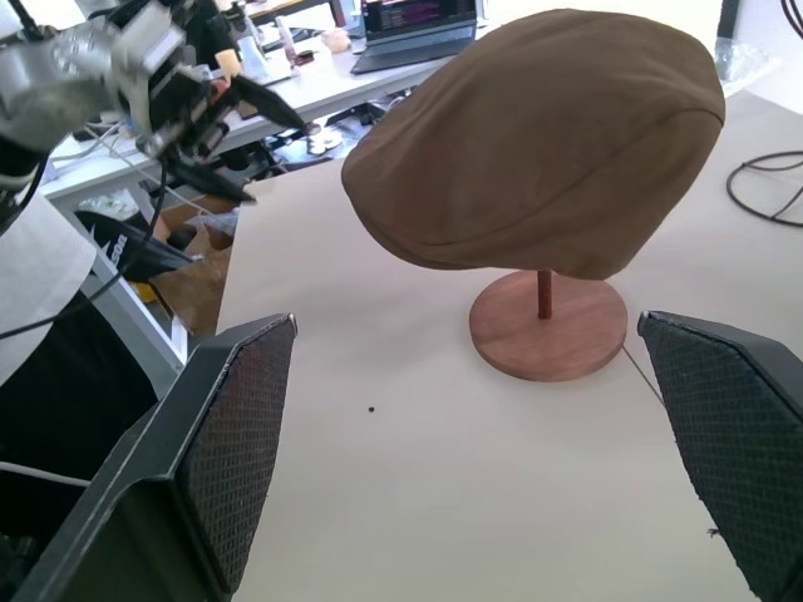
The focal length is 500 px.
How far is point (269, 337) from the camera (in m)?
0.087
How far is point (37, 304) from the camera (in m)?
0.552
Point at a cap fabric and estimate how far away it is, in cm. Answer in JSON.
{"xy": [550, 147], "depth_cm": 27.9}
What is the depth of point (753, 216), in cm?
52.0
